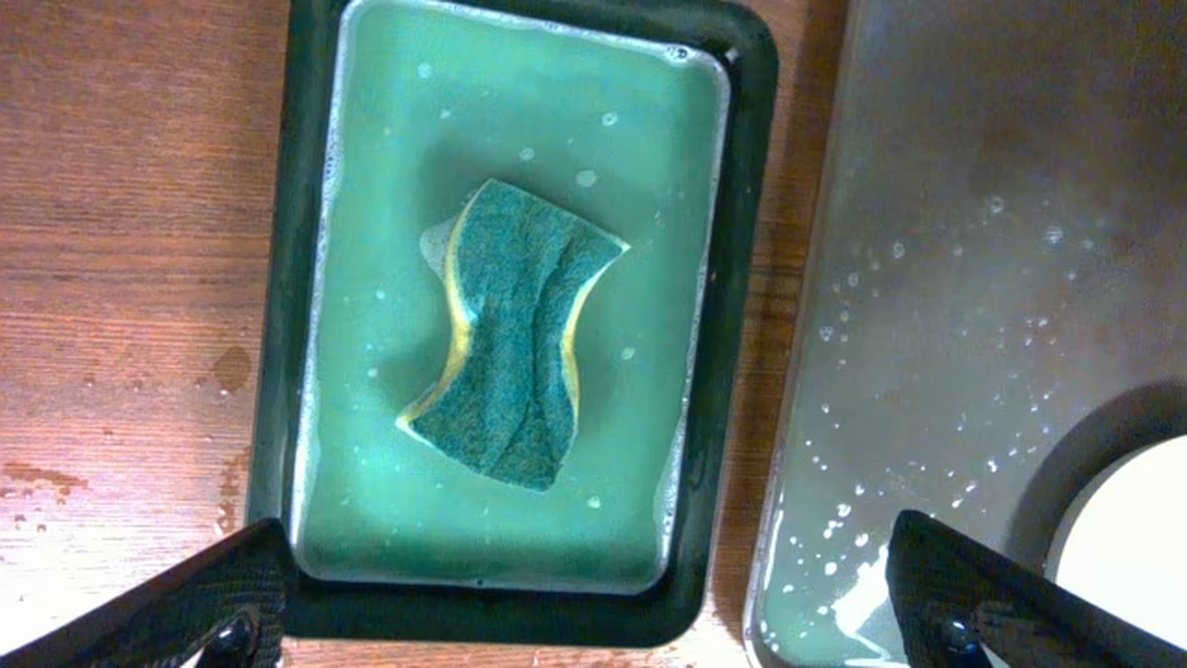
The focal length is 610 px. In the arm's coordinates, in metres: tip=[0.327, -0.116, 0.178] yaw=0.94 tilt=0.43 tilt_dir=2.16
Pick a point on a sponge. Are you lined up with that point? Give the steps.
Sponge: at (529, 256)
Where the gripper would land: (534, 394)
Gap right in the image ≈ -0.002 m
Gap up in the image ≈ 0.059 m
Image right, in the arm's axes = (cos(yaw), sin(yaw)) = (cos(0.94), sin(0.94)) = (0.590, 0.808)
Image up, in the arm's axes = (-sin(yaw), cos(yaw)) = (-0.808, 0.590)
Move = gap right × image right + gap up × image up = -0.002 × (0.590, 0.808) + 0.059 × (-0.808, 0.590) = (-0.049, 0.033) m
New position = tip + move = (0.327, -0.116) + (-0.049, 0.033) = (0.278, -0.083) m
Length of the move = √((-0.049)² + 0.033²) = 0.059 m
Lined up (within 0.02 m)? 0.059 ≥ 0.02, so no
